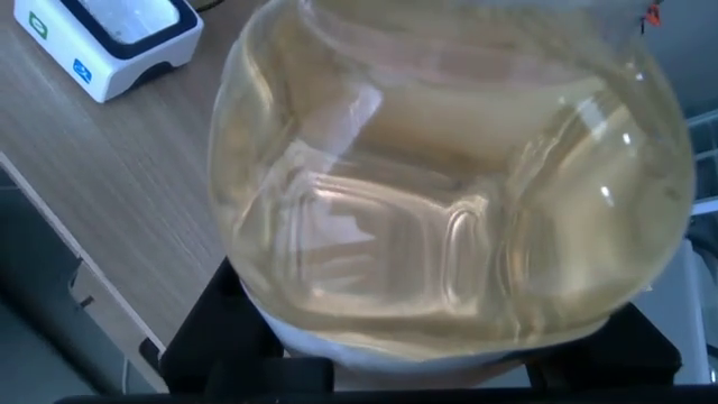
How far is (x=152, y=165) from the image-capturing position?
360 mm

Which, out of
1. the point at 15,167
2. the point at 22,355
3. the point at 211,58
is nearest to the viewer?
the point at 15,167

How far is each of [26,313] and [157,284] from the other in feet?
2.361

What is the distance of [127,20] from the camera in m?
0.320

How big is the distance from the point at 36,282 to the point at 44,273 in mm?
22

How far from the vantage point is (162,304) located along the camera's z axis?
334 mm

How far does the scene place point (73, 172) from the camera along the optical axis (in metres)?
0.317

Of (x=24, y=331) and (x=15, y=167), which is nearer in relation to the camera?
(x=15, y=167)

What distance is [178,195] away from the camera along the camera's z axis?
14.51 inches

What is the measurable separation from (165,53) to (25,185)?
0.164 meters

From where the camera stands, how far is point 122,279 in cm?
31.9

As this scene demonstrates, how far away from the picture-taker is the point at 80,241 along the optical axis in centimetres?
30.6

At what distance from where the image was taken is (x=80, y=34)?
29.7 cm

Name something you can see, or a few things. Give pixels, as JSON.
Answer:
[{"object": "jar", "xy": [449, 192]}]

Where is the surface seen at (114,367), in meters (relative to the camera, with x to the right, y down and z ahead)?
(-0.576, 0.402, 0.856)

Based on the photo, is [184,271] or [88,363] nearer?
[184,271]

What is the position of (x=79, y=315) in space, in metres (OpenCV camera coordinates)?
(-0.650, 0.274, 0.842)

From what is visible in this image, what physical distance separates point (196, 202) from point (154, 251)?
6.4 centimetres
